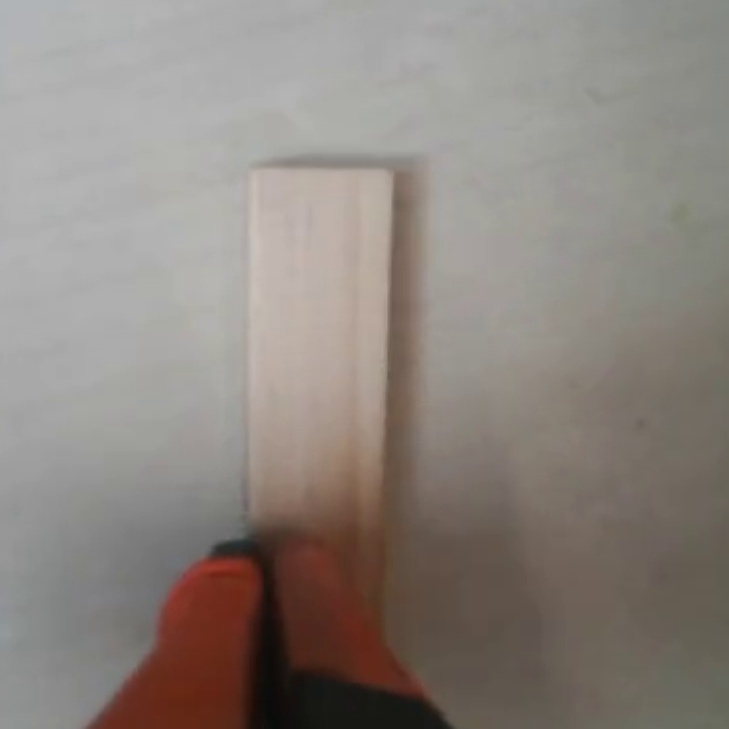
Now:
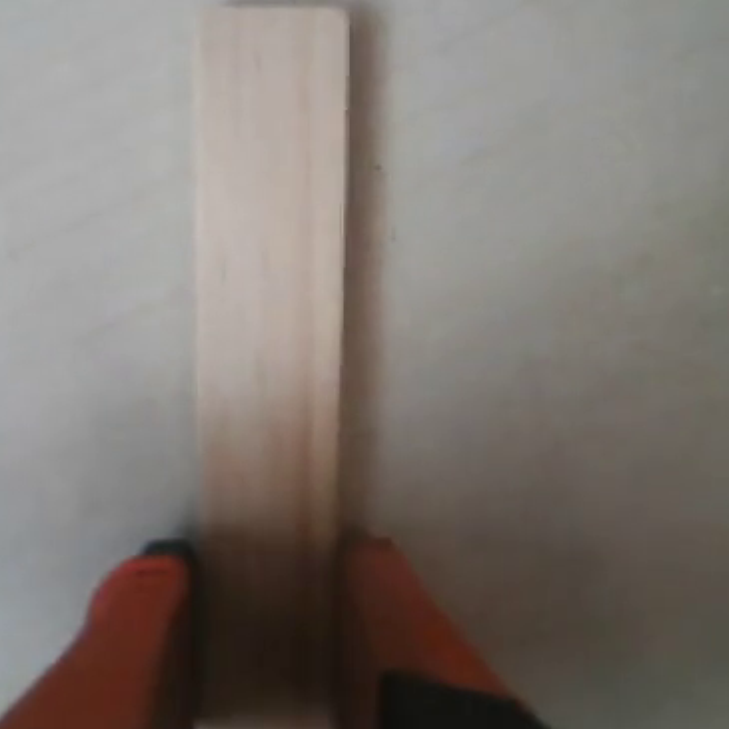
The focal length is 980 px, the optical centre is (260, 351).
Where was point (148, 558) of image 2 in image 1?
on the gripper
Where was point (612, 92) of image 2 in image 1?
[548, 270]
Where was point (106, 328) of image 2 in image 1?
[43, 402]
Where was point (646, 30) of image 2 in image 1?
[587, 221]
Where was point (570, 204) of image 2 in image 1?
[494, 362]
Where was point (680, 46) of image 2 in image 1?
[613, 241]
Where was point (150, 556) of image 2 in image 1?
on the gripper
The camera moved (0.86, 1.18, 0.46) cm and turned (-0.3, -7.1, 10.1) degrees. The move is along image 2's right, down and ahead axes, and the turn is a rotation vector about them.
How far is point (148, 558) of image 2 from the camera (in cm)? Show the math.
Same point in image 1: it moves with the camera, so can't triangulate
Depth ≈ 10.7 cm
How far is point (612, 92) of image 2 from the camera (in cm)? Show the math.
Same point in image 1: (548, 270)
Lens distortion: small
Corrected for the turn = (548, 270) rotated by (0.3, 7.1, -10.1) degrees = (665, 199)
Shift in y = 199 - 92 = 107 px
Pixels from centre = 199 - 351 = -152 px
Depth = (focal length · move down - pixels from centre · move ahead) / shift = (980 · 1.18 - (-152) · 0.46) / 107 = (1156.4 - (-69.92)) / 107 = 1226.32 / 107 = 11.5 cm
